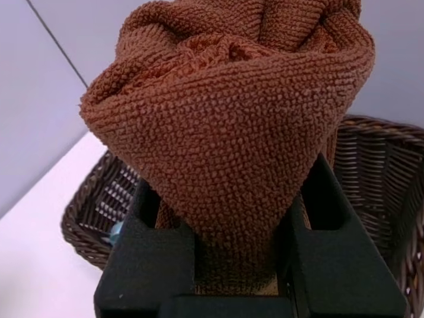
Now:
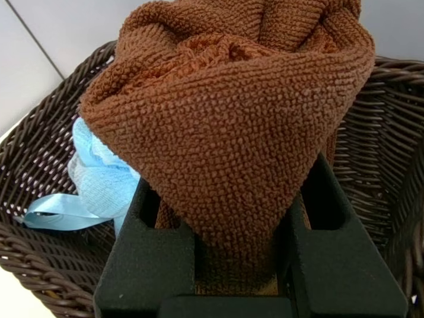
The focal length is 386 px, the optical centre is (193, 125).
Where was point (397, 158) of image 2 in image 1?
[395, 191]
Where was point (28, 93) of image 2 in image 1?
[76, 125]
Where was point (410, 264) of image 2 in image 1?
[404, 270]
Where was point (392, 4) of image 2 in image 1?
[389, 87]
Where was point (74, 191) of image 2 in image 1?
hidden
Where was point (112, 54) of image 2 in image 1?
hidden
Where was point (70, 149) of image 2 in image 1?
[135, 181]
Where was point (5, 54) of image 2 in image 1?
[59, 93]
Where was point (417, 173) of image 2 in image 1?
[410, 203]
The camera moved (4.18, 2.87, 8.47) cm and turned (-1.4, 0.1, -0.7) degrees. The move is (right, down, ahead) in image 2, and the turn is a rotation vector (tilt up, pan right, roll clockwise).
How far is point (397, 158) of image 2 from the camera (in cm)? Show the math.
Same point in image 1: (395, 191)
Lens distortion: small
Without the rotation = (395, 191) rotated by (1.4, -0.1, 0.7) degrees = (393, 184)
Parallax in y = 184 - 158 = 26 px
Pixels from centre = 184 - 125 = 59 px
Depth = (focal length * move down - pixels from centre * move ahead) / parallax = (386 * 2.87 - 59 * 8.47) / 26 = (1107.82 - 499.73) / 26 = 608.09 / 26 = 23.4 cm
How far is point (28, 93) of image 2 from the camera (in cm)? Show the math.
Same point in image 1: (76, 125)
Lens distortion: small
Without the rotation = (76, 125) rotated by (1.4, -0.1, 0.7) degrees = (75, 114)
Parallax in x = 75 - 28 = 47 px
Pixels from centre = 75 - 193 = -118 px
Depth = (focal length * move right - pixels from centre * move ahead) / parallax = (386 * 4.18 - (-118) * 8.47) / 47 = (1613.48 - (-999.46)) / 47 = 2612.94 / 47 = 55.6 cm
